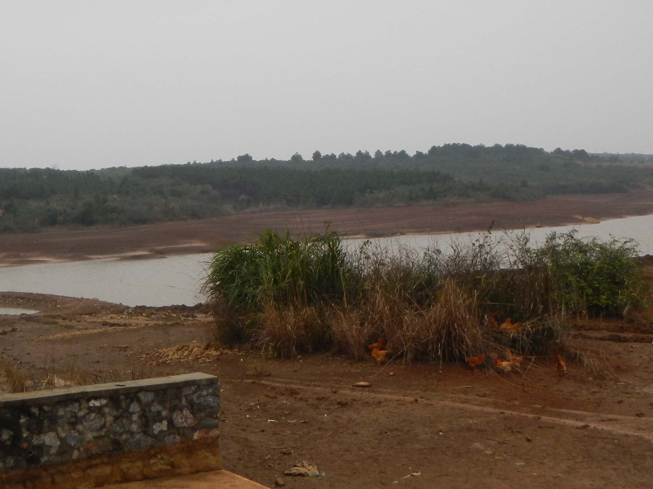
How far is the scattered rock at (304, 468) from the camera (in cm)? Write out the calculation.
Edge pixels: (284, 471), (324, 474)
Real size ≈ 34.0 cm
Size in the image = √((324 - 284)² + (474 - 471)²) = 40 px
Focal length ≈ 930 px
Distance from the camera = focal length × real size / size in the image = 930 × 34.0 / 40 = 790.5 cm
